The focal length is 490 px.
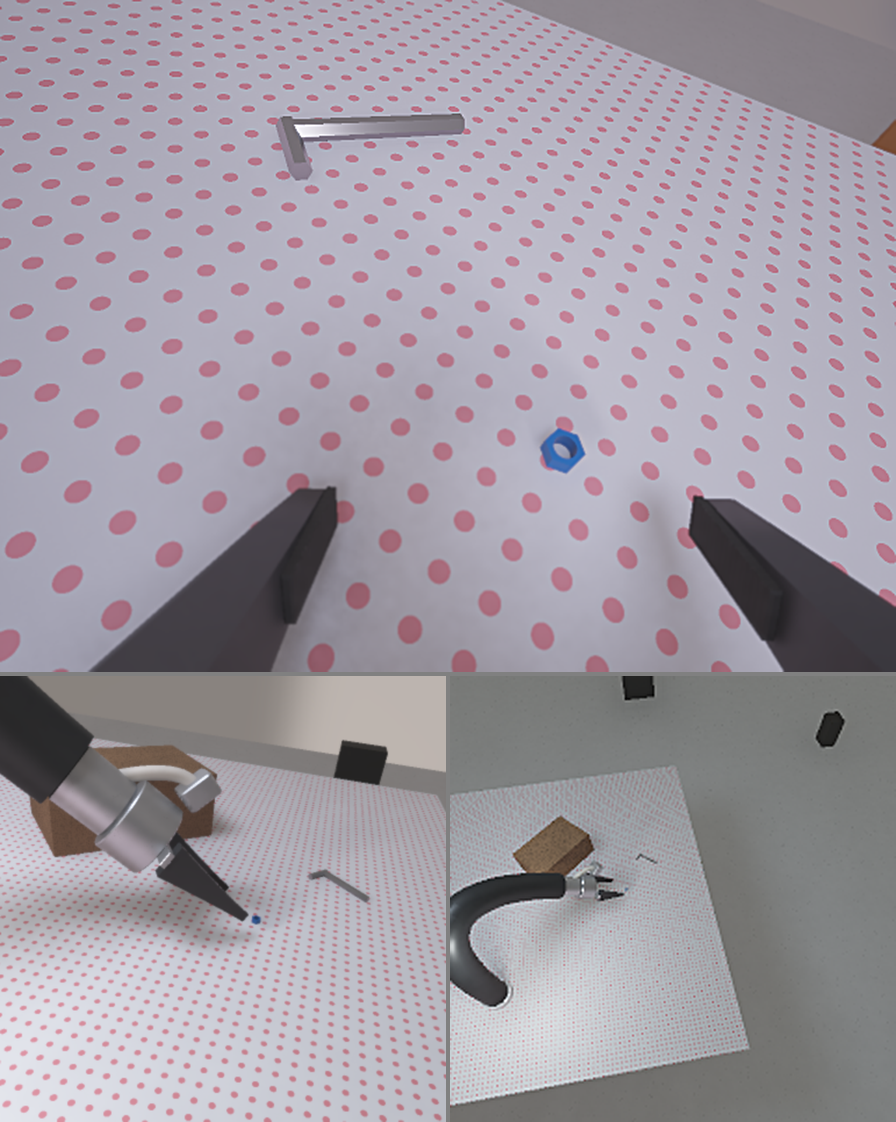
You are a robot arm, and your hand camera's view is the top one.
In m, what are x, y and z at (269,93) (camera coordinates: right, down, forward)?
(-0.078, -0.106, 0.215)

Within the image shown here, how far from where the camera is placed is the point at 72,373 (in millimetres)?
124

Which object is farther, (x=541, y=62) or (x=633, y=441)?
(x=541, y=62)

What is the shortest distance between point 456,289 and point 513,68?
17.2 cm

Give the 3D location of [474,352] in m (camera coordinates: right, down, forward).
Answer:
(0.008, 0.005, 0.149)

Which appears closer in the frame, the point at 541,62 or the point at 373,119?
the point at 373,119

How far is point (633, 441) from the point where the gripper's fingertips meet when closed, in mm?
51

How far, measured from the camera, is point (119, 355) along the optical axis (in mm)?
129

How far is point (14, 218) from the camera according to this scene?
0.493 ft

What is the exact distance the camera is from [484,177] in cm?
20.4

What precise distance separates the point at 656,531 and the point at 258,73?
23.8 cm

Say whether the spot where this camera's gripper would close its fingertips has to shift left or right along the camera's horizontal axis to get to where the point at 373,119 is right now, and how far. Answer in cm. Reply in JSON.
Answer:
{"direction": "left", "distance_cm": 4.4}

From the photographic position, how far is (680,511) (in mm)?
129

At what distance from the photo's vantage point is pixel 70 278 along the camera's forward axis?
14.1 cm

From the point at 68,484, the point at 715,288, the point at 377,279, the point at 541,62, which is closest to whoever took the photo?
the point at 68,484

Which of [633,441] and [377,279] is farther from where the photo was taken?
[377,279]

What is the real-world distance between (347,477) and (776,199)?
234 mm

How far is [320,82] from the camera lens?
0.745 ft

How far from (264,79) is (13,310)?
144mm

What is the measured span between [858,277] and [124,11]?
1.156 ft

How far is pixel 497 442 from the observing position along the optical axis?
13.2 centimetres

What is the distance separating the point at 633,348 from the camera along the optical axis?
160 mm

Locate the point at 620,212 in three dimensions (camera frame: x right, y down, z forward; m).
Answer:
(0.072, -0.052, 0.205)

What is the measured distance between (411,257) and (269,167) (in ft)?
0.220

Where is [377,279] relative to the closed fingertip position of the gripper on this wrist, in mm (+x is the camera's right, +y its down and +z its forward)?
(-37, -56, 53)

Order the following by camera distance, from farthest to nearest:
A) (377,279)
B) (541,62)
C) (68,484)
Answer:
(541,62) → (377,279) → (68,484)
